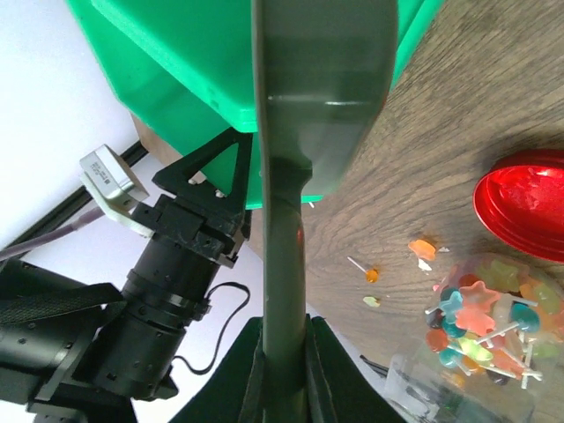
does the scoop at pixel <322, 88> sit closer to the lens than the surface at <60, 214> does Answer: yes
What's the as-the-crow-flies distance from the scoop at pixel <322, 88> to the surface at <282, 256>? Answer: Going straight from the scoop at pixel <322, 88> to the surface at <282, 256> covers 3.8 cm.
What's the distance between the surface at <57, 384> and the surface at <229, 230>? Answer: The segment joining the surface at <57, 384> and the surface at <229, 230> has a length of 14.0 cm.
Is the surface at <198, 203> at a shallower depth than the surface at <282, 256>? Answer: no
